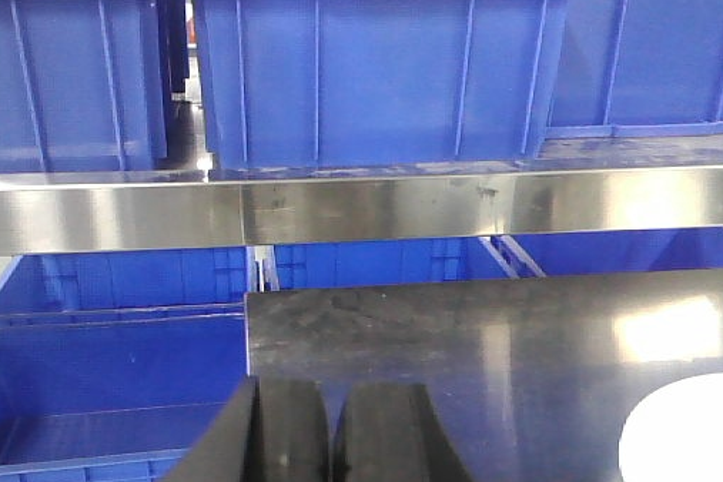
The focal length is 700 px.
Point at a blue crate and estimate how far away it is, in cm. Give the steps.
Location: (331, 69)
Endpoints: (200, 65), (556, 65)
Apparent span = 556 - 200 = 356 px
True span ≈ 31.9 cm
Distance from the camera = focal length · true span / apparent span = 700 · 31.9 / 356 = 62.7 cm
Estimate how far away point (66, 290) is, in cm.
141.9
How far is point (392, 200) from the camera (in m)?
0.600
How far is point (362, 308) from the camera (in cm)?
59.7
